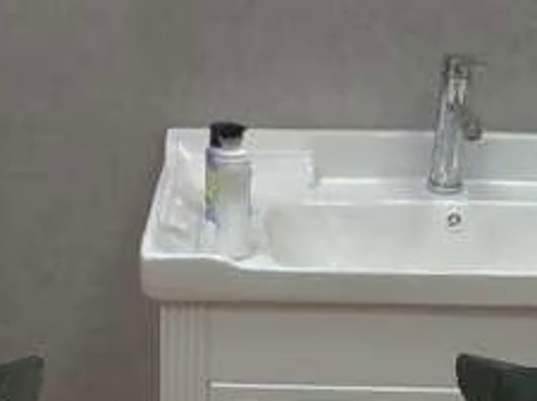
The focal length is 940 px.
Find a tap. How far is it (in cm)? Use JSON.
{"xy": [457, 125], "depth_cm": 127.7}
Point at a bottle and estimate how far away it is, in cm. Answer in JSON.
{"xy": [230, 170], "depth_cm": 101.3}
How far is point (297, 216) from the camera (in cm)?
127.4
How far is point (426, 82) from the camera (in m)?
1.353
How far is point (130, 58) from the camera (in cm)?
135.3
